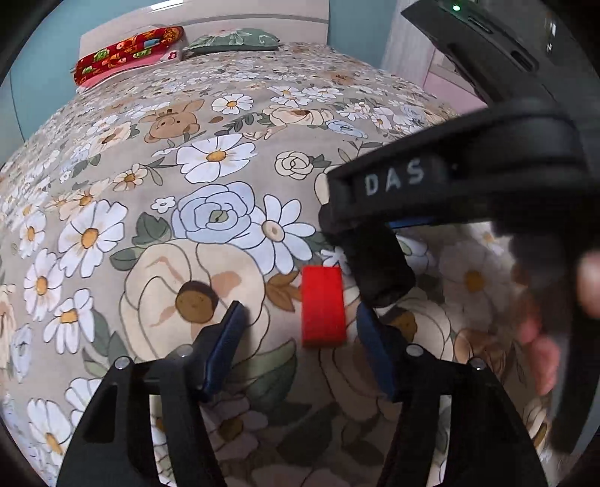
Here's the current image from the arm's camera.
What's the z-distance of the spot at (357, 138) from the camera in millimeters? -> Its depth is about 243 millimetres.
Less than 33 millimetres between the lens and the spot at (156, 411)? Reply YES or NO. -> NO.
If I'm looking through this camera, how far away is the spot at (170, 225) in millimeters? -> Somewhere near 141 millimetres.
